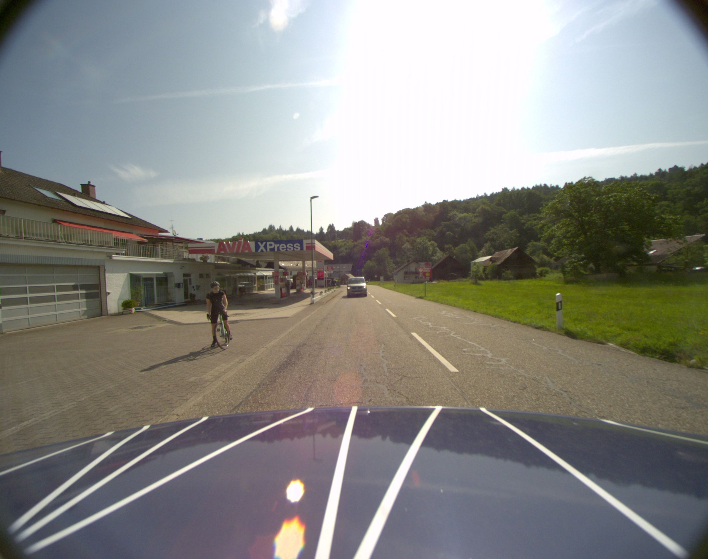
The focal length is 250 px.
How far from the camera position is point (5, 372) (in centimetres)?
602

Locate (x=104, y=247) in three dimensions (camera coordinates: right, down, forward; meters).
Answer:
(-15.01, -1.89, 15.05)

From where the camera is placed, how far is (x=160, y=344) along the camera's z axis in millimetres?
8351

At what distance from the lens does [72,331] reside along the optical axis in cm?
1137

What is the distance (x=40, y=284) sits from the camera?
1213 cm

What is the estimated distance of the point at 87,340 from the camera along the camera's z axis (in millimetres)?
9640

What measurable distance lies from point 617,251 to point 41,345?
189ft

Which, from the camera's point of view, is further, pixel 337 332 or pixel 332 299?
pixel 332 299

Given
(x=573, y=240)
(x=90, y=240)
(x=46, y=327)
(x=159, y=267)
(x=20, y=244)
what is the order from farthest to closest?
(x=573, y=240) → (x=159, y=267) → (x=90, y=240) → (x=46, y=327) → (x=20, y=244)

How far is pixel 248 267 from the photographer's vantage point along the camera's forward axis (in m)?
33.8

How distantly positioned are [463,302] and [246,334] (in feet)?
47.2

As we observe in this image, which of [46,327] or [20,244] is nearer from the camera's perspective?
[20,244]

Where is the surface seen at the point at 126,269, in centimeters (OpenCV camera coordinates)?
(-1487, -63, 1634)

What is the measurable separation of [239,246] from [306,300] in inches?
289

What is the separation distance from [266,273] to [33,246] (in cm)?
2782

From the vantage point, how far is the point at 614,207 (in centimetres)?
3658

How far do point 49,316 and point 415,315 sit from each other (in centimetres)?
1790

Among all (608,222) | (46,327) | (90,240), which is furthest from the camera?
(608,222)

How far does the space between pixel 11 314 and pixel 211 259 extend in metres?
15.3

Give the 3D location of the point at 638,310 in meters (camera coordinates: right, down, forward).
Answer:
(12.22, 1.33, 10.59)

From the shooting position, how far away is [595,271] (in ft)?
127

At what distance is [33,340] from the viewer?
10008 millimetres

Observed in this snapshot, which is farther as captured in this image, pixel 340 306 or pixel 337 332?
pixel 340 306
